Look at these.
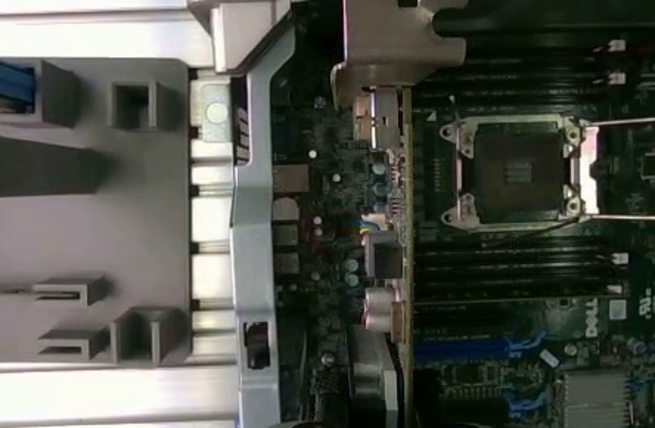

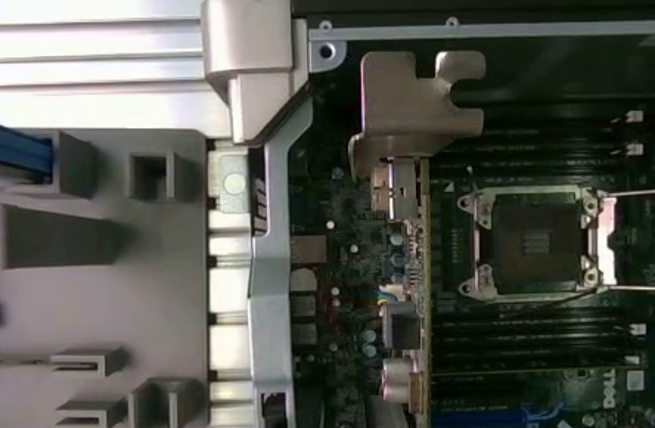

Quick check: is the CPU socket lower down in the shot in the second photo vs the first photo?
yes
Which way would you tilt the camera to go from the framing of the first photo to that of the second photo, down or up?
up
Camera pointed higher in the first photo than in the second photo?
no
